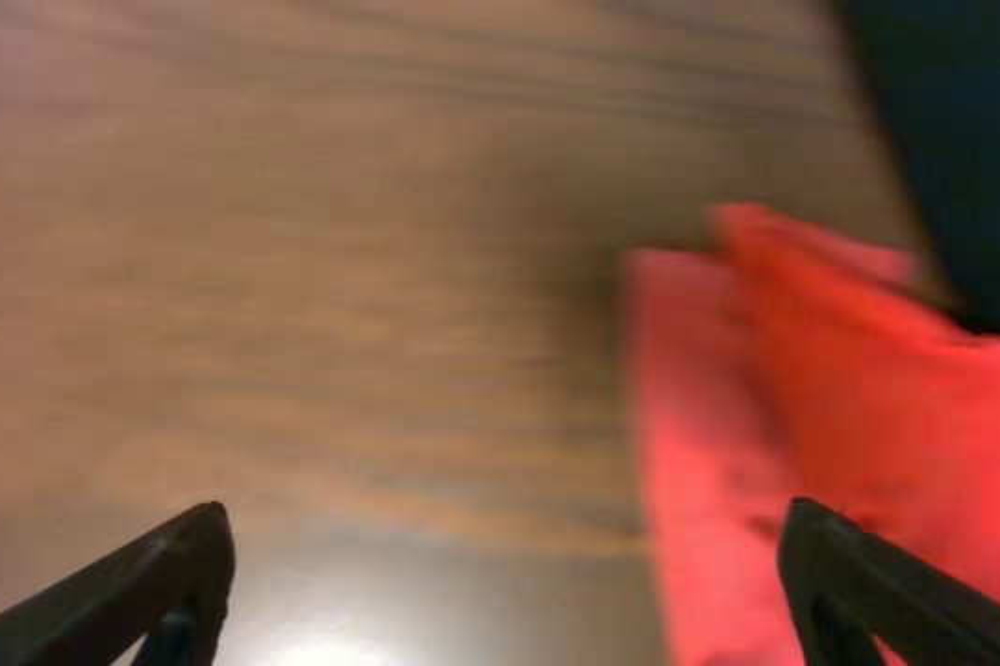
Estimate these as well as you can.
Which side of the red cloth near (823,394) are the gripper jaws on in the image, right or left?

Left

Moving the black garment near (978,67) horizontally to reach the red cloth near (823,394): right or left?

Left

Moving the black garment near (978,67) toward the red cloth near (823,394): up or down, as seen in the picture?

Down

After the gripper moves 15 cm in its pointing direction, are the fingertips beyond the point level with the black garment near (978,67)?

No

